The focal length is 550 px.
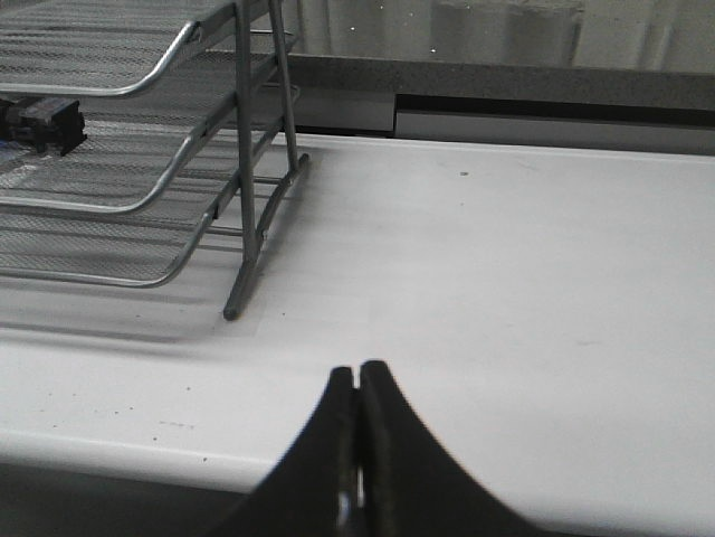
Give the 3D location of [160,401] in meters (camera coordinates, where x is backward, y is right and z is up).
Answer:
(-0.325, -0.114, -0.085)

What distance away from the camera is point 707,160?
631mm

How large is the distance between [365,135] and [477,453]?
0.467m

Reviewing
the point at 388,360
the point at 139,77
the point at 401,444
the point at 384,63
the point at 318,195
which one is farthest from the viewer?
the point at 384,63

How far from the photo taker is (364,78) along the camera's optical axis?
0.635 meters

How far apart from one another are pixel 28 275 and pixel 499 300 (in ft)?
1.057

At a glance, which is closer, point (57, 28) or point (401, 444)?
point (401, 444)

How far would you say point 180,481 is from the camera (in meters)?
0.293

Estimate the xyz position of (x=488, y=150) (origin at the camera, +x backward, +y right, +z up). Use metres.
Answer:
(-0.648, 0.158, 0.123)

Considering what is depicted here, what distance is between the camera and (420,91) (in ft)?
2.075

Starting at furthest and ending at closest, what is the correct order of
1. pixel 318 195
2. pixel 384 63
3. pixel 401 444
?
pixel 384 63
pixel 318 195
pixel 401 444

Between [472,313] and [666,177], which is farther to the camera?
[666,177]

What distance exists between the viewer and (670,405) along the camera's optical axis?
1.071ft

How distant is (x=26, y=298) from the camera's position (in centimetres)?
40.4

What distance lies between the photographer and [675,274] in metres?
0.442

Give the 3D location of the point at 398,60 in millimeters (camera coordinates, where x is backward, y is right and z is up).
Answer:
(-618, 49, 217)

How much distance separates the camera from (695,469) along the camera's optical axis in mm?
290

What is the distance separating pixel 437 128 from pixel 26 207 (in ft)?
1.542

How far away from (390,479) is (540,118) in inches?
25.66

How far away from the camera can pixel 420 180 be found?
0.581 m

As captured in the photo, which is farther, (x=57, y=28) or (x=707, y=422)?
(x=57, y=28)

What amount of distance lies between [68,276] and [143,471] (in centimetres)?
13.4

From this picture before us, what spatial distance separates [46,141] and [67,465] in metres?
0.210
